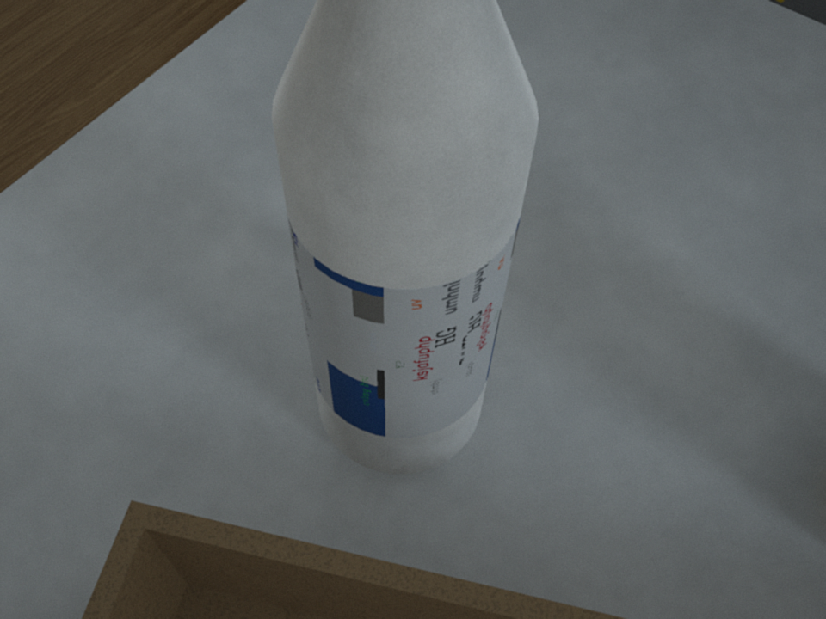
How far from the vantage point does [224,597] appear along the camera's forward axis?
0.354 metres

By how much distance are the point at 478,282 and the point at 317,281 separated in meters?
0.051

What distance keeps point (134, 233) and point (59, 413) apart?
104 millimetres

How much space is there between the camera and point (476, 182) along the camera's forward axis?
229mm

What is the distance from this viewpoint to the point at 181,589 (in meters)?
0.351

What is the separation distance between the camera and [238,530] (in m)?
0.296

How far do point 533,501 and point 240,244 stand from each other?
19.7cm

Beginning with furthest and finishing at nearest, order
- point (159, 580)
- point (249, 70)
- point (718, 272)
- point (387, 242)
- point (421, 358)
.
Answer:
point (249, 70), point (718, 272), point (159, 580), point (421, 358), point (387, 242)

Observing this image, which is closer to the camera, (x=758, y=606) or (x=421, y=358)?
(x=421, y=358)

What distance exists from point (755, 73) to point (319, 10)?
15.47 inches

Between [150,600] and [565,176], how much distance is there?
302mm

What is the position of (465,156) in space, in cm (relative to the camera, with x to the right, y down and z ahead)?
(1.3, -3.9, 22.3)

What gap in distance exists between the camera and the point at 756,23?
0.550 meters

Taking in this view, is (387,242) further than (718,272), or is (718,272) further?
(718,272)

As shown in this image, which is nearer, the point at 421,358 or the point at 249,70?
the point at 421,358

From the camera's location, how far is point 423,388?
0.317 metres

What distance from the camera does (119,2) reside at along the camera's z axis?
57.43 inches

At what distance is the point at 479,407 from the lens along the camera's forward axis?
0.382 metres

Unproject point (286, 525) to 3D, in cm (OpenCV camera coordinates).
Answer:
(-5.4, 9.3, 37.3)

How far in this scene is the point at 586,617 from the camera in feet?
0.929

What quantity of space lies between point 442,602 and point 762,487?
0.177 meters

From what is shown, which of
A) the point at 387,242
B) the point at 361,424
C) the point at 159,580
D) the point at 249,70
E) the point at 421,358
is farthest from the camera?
the point at 249,70

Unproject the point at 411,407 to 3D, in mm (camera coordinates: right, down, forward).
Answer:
(0, 37, 329)
